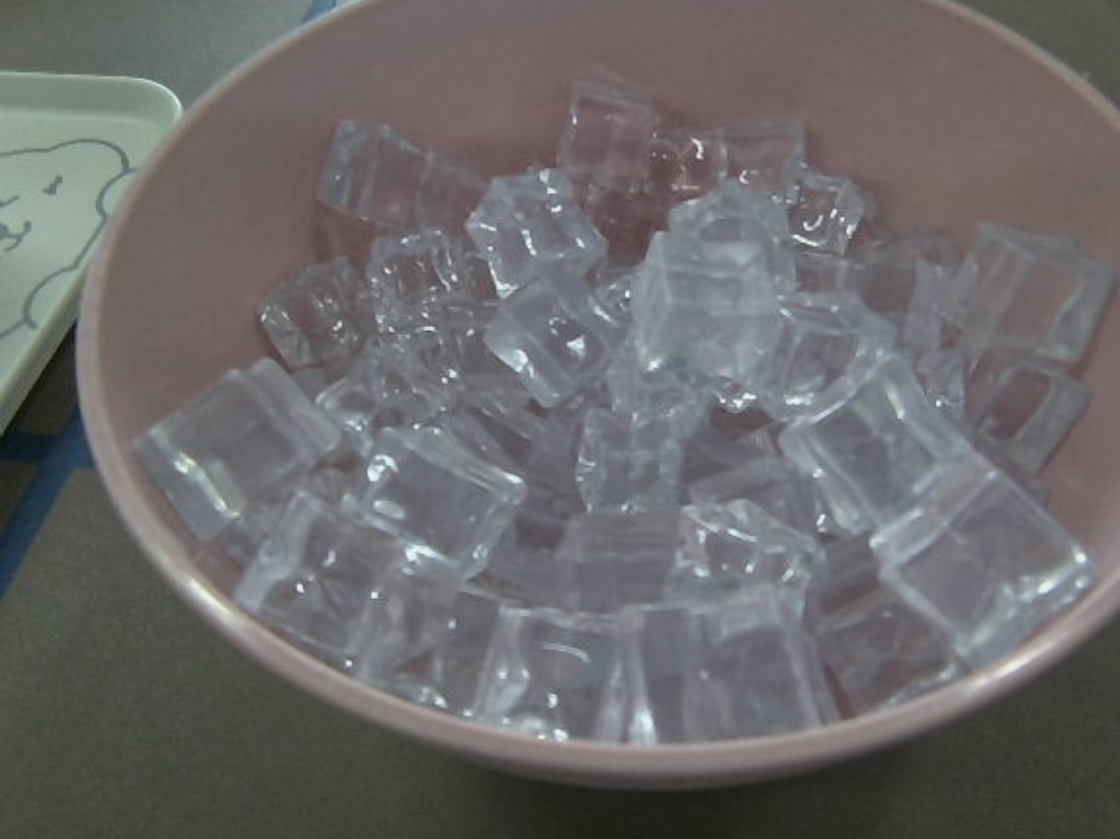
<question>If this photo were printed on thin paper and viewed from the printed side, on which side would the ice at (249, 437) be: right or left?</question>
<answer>left</answer>
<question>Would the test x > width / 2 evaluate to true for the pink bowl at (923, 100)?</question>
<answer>yes</answer>
